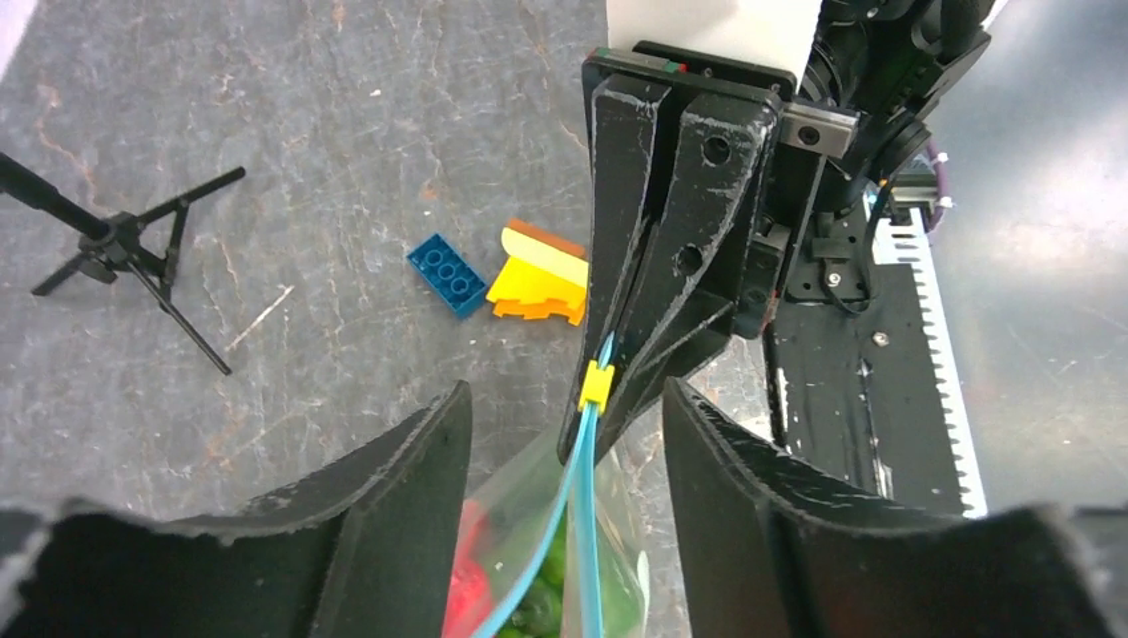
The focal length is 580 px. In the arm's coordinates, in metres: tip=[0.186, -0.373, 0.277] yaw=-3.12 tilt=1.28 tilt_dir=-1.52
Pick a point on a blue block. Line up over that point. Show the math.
Blue block: at (436, 259)
Where the gripper would land: (573, 416)
Gap right in the image ≈ -0.123 m
Gap up in the image ≈ 0.177 m
Image right, in the arm's axes = (cos(yaw), sin(yaw)) = (cos(-3.12), sin(-3.12)) = (-1.000, -0.022)
Image up, in the arm's axes = (-sin(yaw), cos(yaw)) = (0.022, -1.000)
Move = gap right * image right + gap up * image up = -0.123 * (-1.000, -0.022) + 0.177 * (0.022, -1.000) = (0.127, -0.174) m
Goal = tip + move = (0.186, -0.373) + (0.127, -0.174) = (0.313, -0.547) m
Distance to move = sqrt(0.127^2 + (-0.174)^2) = 0.215 m
Lined up before the move (within 0.02 m)? 0.215 >= 0.02, so no
